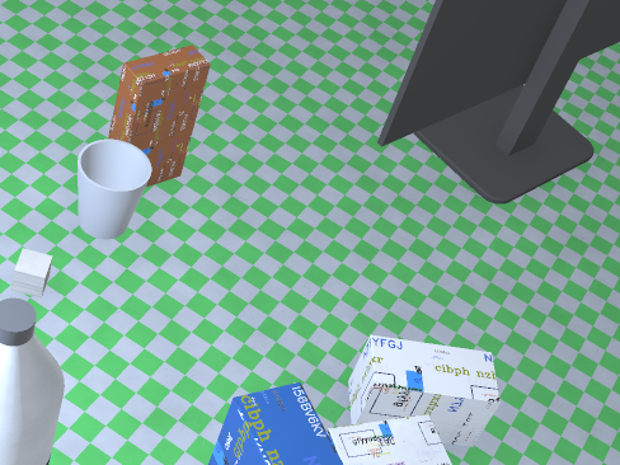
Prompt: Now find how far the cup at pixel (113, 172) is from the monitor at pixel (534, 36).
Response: 0.52 meters

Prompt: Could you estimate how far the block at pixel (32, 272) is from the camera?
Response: 1.25 meters

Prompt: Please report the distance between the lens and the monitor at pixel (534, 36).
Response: 1.47 meters

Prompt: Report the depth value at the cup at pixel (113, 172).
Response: 1.35 meters

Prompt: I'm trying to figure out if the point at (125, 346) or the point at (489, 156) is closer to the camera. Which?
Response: The point at (125, 346)

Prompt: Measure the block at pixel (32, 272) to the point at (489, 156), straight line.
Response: 0.63 meters

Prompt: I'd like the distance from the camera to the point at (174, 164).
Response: 1.42 meters

